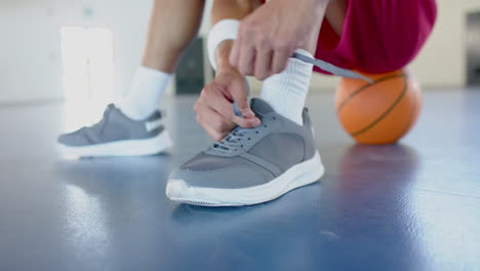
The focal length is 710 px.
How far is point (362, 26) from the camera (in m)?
1.513
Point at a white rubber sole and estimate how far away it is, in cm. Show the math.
Pixel: (247, 193)
Edges: (171, 199), (323, 172)
Size in the image = sqrt((323 - 171)^2 + (199 - 172)^2) = 154 px
True size ≈ 25.6 cm
Distance = focal length * true size / size in the image = 710 * 25.6 / 154 = 118.0 cm
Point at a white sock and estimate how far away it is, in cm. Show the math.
Pixel: (289, 88)
Edges: (280, 114), (303, 50)
Size in the image = sqrt((303 - 280)^2 + (114 - 50)^2) = 68 px
True size ≈ 12.1 cm
Distance = focal length * true size / size in the image = 710 * 12.1 / 68 = 126.3 cm
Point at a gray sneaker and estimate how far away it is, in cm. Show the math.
Pixel: (250, 164)
Edges: (166, 193), (312, 140)
Size in the image = sqrt((312 - 166)^2 + (193 - 140)^2) = 155 px
True size ≈ 26.6 cm
Distance = focal length * true size / size in the image = 710 * 26.6 / 155 = 121.8 cm
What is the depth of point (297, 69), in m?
1.262
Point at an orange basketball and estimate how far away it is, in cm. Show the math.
Pixel: (378, 107)
Edges: (337, 116), (421, 97)
Size in the image = sqrt((421 - 337)^2 + (116 - 97)^2) = 86 px
True size ≈ 22.5 cm
Distance = focal length * true size / size in the image = 710 * 22.5 / 86 = 185.8 cm
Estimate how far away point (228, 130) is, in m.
1.267
